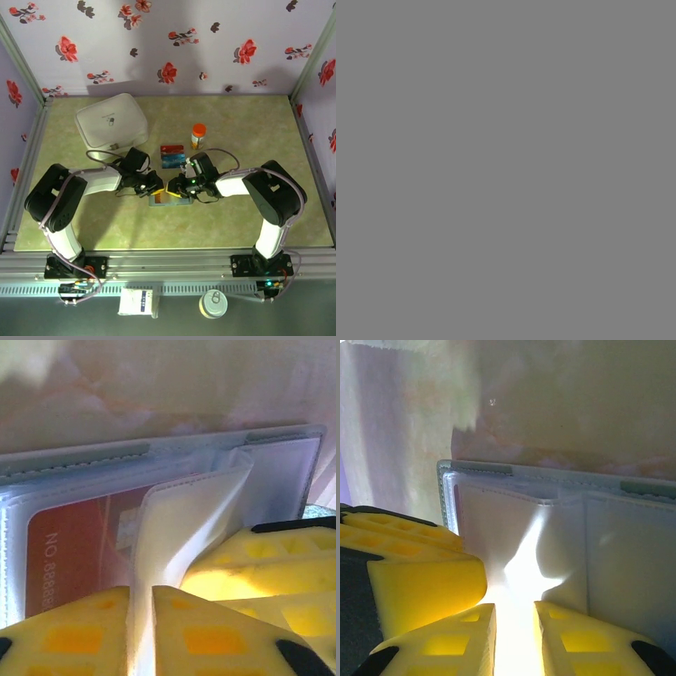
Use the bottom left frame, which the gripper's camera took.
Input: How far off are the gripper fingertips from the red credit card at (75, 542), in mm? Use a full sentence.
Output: Right now, the red credit card at (75, 542) is 26 millimetres from the gripper tips.
